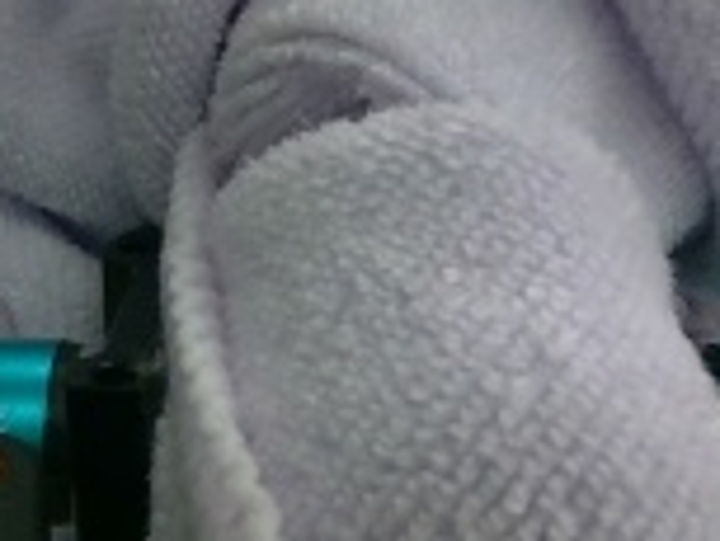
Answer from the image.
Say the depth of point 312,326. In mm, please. 68
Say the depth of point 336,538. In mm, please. 60
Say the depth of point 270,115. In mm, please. 82
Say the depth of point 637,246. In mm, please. 74
